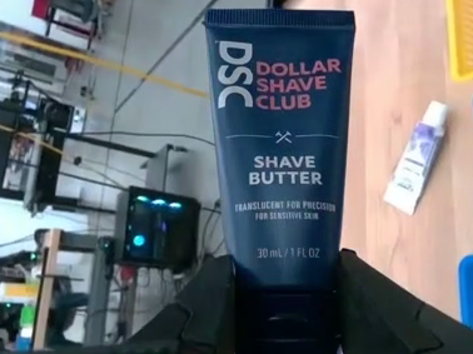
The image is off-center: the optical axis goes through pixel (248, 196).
Locate the purple label in 3D relative to the camera. Output x, y, z in mm, where the axes are x forward, y right, z down.
[362, 149, -35]
where is the dark blue tube relative to the camera? answer as x, y, z in mm, using x forward, y right, z down.
[105, 8, -11]
